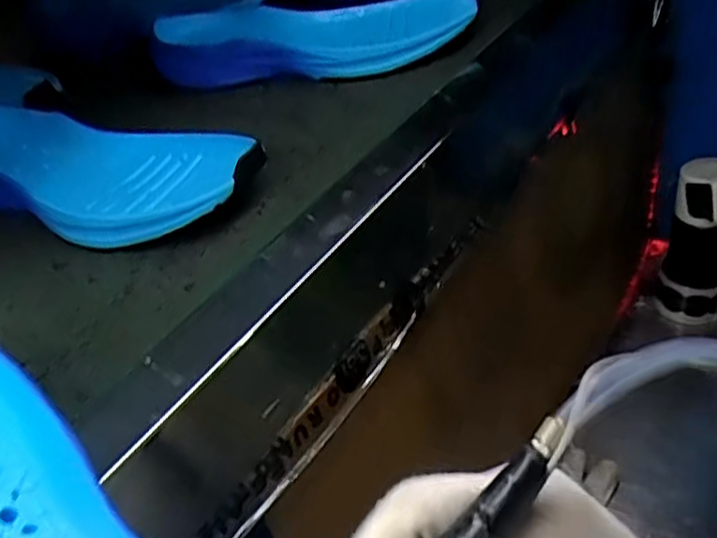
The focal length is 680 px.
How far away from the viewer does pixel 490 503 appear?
186 mm

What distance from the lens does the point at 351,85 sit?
545 mm

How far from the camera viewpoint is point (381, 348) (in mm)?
438

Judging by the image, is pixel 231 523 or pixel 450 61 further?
pixel 450 61

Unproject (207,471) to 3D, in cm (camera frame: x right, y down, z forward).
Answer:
(-14.9, 20.1, 67.7)

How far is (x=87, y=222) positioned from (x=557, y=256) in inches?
29.93

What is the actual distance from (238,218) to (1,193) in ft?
0.550

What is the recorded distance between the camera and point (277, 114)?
0.535m

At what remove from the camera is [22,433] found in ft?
0.851

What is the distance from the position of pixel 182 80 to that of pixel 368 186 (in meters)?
0.246

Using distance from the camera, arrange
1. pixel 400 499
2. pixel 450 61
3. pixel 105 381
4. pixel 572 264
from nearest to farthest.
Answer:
1. pixel 400 499
2. pixel 105 381
3. pixel 450 61
4. pixel 572 264

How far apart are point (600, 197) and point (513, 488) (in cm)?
78.8

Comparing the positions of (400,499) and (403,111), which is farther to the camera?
(403,111)

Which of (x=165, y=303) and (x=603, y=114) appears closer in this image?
(x=165, y=303)

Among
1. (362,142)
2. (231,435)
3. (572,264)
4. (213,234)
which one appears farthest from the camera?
(572,264)

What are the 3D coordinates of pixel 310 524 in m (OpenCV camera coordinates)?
(-0.044, 0.235, 0.627)

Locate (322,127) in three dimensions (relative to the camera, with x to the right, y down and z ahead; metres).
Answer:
(-0.027, -0.109, 0.525)

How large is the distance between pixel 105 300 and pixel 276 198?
123 mm

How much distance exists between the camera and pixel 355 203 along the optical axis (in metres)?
0.416

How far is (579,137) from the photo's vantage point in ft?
2.547

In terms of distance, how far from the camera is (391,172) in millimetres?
437

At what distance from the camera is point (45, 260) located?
0.431m
